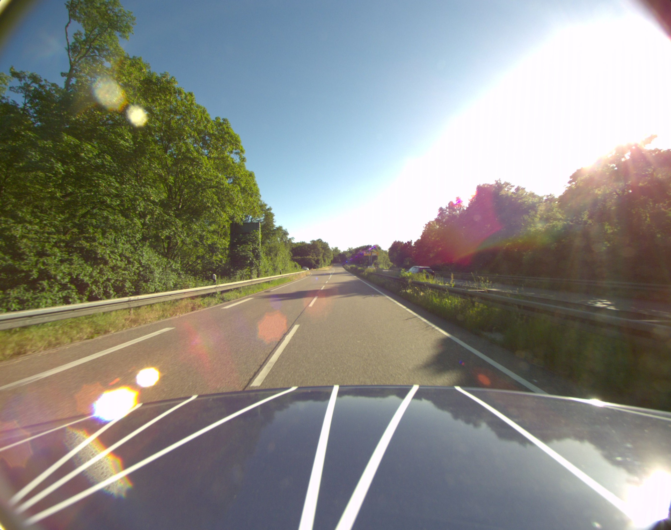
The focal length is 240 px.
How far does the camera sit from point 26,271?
6301 mm

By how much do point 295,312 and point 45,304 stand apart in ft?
22.3

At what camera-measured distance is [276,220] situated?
189 ft

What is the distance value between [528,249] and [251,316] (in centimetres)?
2818

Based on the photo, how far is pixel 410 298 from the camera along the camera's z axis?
10020 mm

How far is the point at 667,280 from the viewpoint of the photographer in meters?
12.5

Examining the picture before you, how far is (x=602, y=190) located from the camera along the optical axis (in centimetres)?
1739

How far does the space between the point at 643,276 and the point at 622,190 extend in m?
5.99

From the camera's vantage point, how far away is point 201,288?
11.3 m

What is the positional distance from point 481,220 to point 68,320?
36321mm

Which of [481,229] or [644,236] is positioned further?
[481,229]

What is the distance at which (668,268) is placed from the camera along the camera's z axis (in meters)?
12.5

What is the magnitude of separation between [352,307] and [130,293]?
27.9ft

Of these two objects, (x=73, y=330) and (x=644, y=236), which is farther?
(x=644, y=236)

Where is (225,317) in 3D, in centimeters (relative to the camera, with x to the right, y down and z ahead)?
(-384, 171, 811)

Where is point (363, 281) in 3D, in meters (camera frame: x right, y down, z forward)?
(2.61, 1.31, 22.87)

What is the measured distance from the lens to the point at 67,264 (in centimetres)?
718

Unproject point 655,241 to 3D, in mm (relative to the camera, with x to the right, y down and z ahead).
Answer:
(18075, -1488, 13361)

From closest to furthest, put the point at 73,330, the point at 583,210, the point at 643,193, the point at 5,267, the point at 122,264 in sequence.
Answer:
the point at 73,330
the point at 5,267
the point at 122,264
the point at 643,193
the point at 583,210

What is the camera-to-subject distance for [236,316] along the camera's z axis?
822cm

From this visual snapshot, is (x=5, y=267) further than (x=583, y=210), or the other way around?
(x=583, y=210)

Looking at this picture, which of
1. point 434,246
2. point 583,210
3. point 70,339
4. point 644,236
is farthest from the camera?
point 434,246

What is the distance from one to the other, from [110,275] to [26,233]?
2693mm
